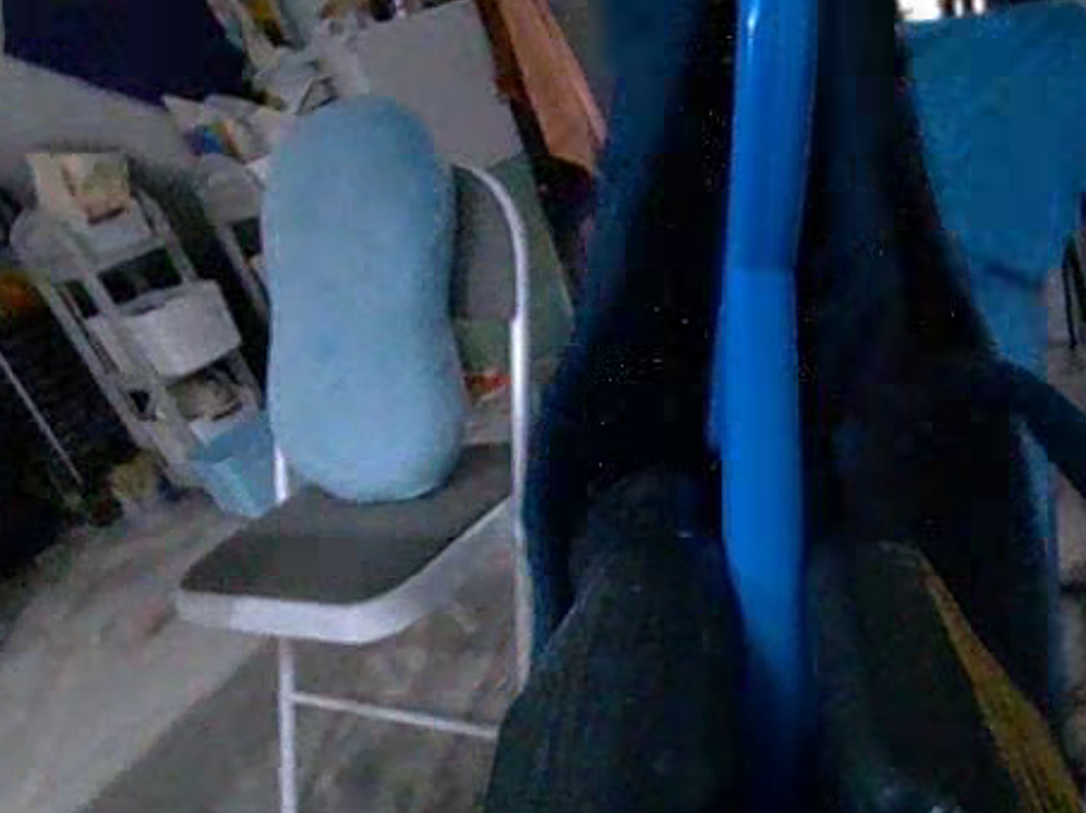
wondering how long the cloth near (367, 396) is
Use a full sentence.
The physical length of the cloth near (367, 396) comes to roughly 0.43 m.
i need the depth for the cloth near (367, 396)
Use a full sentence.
The image puts the cloth near (367, 396) at a depth of 1.03 m.
